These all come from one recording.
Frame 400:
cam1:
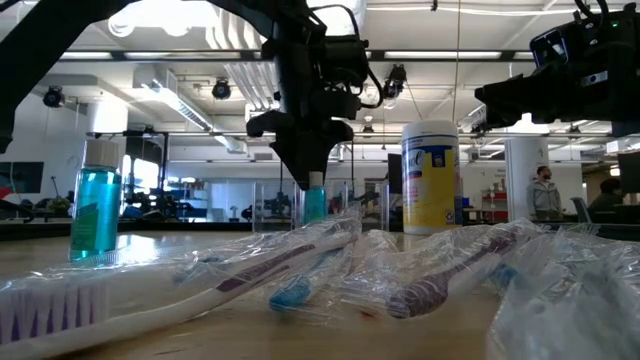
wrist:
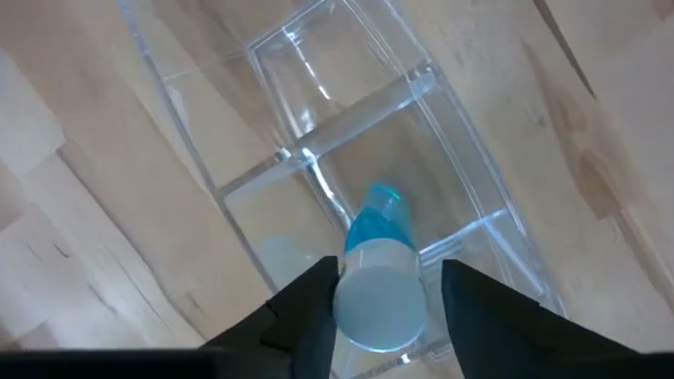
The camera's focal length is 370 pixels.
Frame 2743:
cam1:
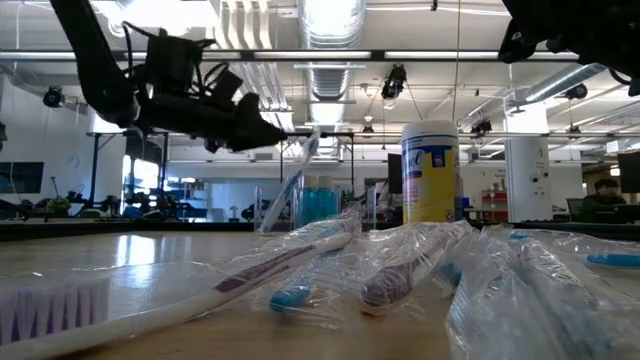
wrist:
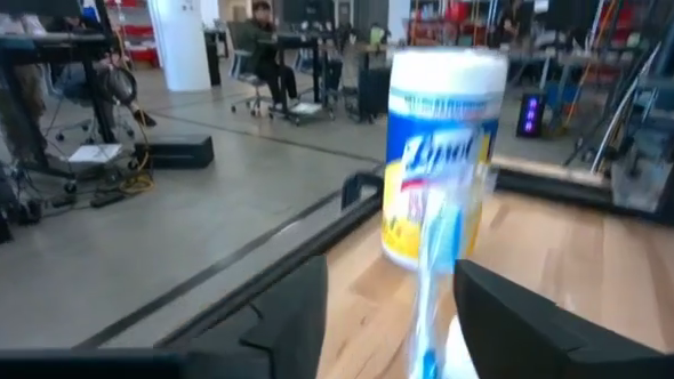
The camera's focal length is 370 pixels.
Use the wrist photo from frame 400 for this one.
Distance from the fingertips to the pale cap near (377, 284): 2.4 cm.
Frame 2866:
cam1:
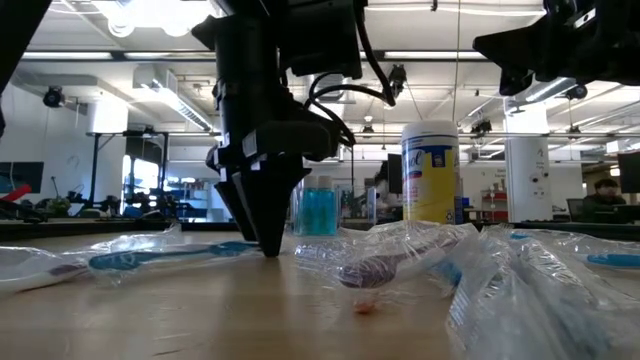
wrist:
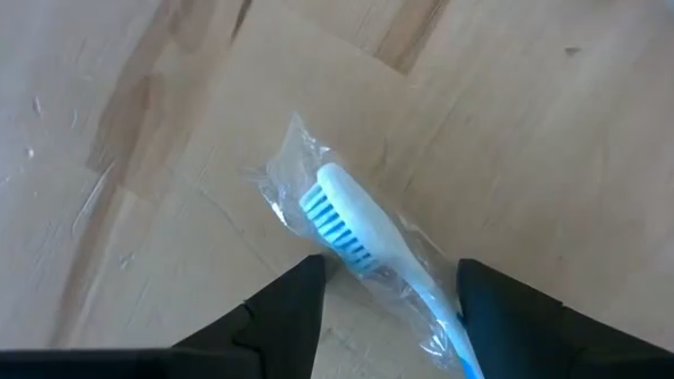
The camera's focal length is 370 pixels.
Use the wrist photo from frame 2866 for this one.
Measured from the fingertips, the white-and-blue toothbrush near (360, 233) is 2.3 cm away.
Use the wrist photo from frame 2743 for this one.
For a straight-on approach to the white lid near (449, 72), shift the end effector 6.7 cm right and 5.8 cm up.
